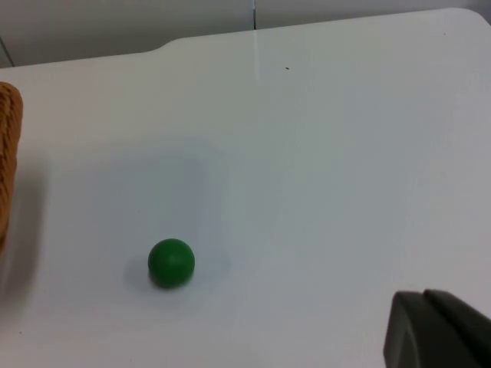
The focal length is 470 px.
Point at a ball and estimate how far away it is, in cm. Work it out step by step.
Location: (171, 263)
Endpoints: (171, 238), (171, 288)
Apparent size = 288 - 238 = 50 px
Real size ≈ 4.6 cm
Depth = focal length · real size / apparent size = 470 · 4.6 / 50 = 43.2 cm
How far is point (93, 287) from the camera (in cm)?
45.2
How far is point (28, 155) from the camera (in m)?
0.584
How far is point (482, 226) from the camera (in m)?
0.466
